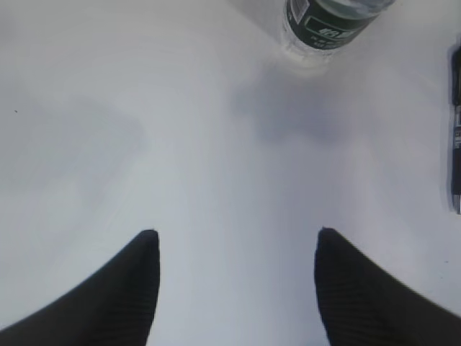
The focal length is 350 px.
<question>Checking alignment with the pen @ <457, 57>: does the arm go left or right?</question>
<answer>right</answer>
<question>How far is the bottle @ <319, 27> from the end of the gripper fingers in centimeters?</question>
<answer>16.0 centimetres</answer>
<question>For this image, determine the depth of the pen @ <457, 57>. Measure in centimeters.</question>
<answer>28.1 centimetres</answer>
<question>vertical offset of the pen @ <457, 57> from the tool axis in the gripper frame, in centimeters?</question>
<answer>4.8 centimetres up</answer>
